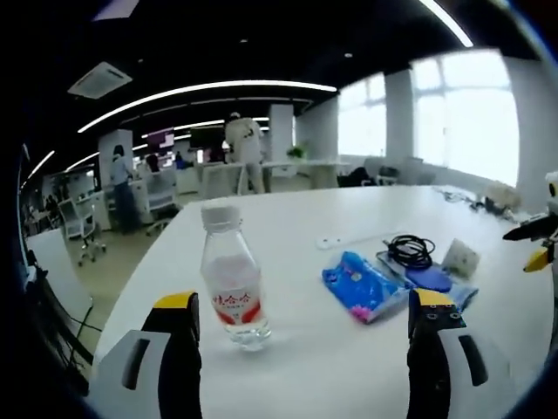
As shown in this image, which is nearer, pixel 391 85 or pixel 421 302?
pixel 421 302

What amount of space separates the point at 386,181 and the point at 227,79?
3.734 metres

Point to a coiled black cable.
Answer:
[410,250]

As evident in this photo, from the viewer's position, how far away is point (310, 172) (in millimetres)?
3617

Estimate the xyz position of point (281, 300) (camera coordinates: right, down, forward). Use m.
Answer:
(-0.027, 0.131, 0.262)

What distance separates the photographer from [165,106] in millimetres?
3347

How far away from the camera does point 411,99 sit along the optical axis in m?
2.095

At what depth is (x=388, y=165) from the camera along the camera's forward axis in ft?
9.462

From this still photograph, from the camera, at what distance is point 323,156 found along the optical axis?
16.134 feet

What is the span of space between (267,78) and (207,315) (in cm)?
454.7

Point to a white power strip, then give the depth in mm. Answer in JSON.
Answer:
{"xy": [349, 238], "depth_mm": 455}

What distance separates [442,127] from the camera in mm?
1760

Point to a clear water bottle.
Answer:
(234, 275)

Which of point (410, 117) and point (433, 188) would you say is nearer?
point (433, 188)

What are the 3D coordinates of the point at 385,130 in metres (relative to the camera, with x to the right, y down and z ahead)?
(1.556, -1.504, 2.794)

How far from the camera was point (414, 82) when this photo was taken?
1.912 m

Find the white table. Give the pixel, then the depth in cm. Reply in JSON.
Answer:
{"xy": [305, 214], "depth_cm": 63.4}

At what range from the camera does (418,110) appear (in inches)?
81.18

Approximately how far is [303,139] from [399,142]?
390.1cm

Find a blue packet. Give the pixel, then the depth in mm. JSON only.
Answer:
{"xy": [364, 286], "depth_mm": 262}

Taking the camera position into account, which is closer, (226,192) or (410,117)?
(226,192)

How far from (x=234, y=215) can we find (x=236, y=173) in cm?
149.2
